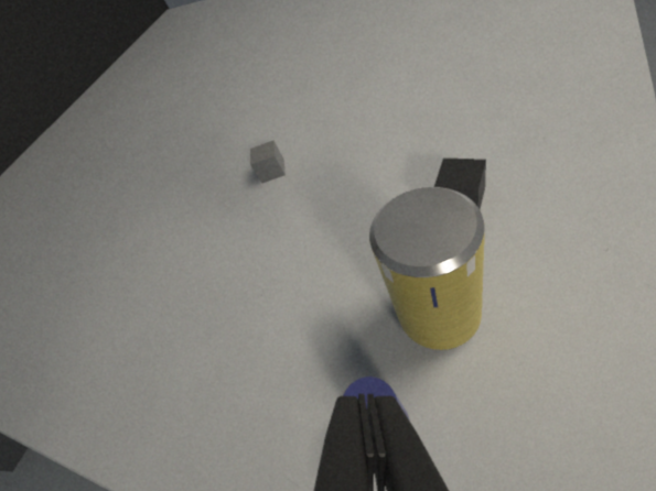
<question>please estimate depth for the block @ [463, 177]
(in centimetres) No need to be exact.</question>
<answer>about 33cm</answer>
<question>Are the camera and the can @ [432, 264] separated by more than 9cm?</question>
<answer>yes</answer>
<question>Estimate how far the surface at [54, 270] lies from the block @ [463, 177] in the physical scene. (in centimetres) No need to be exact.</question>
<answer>about 55cm</answer>
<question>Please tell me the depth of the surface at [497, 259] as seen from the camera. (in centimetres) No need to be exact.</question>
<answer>about 32cm</answer>
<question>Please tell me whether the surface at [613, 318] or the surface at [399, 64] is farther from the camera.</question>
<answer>the surface at [399, 64]</answer>
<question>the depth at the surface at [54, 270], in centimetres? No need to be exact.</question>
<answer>about 52cm</answer>
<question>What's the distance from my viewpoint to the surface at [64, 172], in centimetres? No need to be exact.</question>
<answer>about 69cm</answer>
